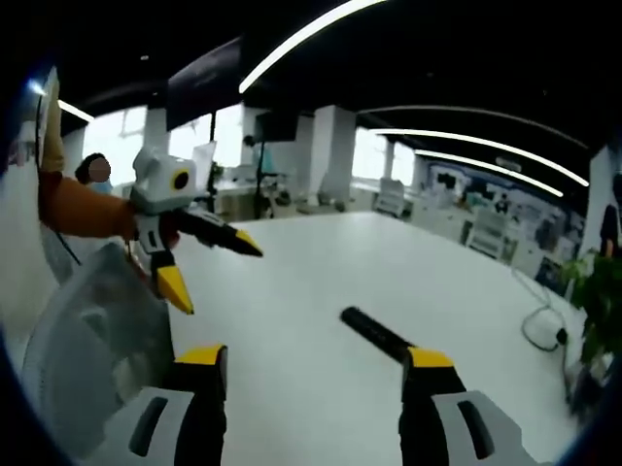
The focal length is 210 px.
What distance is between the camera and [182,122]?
735 millimetres

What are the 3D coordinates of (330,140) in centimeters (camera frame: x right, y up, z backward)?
(34.9, 201.7, -346.5)

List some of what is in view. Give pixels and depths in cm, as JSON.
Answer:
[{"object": "remote", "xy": [373, 333], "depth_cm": 30.4}]

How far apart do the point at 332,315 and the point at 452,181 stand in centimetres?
464.1

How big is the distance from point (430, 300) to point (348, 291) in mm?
200

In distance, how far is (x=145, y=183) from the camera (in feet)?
0.529

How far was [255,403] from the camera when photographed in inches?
7.22

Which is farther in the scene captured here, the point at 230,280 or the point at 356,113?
the point at 356,113

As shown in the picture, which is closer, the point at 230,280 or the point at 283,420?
the point at 283,420

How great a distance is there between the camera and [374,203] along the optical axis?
122.47 inches

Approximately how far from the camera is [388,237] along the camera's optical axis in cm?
83.0

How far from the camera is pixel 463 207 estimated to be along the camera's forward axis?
2576mm

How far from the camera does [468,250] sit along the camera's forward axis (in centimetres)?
79.7

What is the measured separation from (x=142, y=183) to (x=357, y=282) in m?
0.457

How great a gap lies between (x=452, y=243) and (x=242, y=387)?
1.068 metres

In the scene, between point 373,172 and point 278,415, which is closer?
point 278,415

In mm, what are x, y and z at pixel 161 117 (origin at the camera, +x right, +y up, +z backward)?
(-2623, 2275, -2320)

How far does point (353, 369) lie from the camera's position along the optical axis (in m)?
0.248
